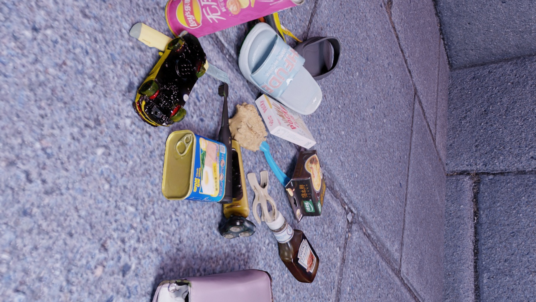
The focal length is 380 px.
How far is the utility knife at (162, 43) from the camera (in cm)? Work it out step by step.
Opposite edges: (131, 27), (229, 79)
True size across the view ≈ 17.7 cm
Size in the image = sqrt((229 - 131)^2 + (79 - 27)^2) = 111 px
Depth = focal length * true size / size in the image = 380 * 17.7 / 111 = 60.6 cm
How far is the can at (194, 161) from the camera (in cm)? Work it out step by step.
Opposite edges: (190, 130), (190, 200)
True size across the view ≈ 10.5 cm
Size in the image = 200 - 130 = 70 px
Depth = focal length * true size / size in the image = 380 * 10.5 / 70 = 57.0 cm
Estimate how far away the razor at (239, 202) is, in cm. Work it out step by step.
Opposite edges: (232, 140), (251, 235)
True size across the view ≈ 16.6 cm
Size in the image = sqrt((251 - 232)^2 + (235 - 140)^2) = 97 px
Depth = focal length * true size / size in the image = 380 * 16.6 / 97 = 65.0 cm
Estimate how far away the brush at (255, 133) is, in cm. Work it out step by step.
Opposite edges: (242, 103), (283, 186)
True size across the view ≈ 18.6 cm
Size in the image = sqrt((283 - 242)^2 + (186 - 103)^2) = 93 px
Depth = focal length * true size / size in the image = 380 * 18.6 / 93 = 76.0 cm
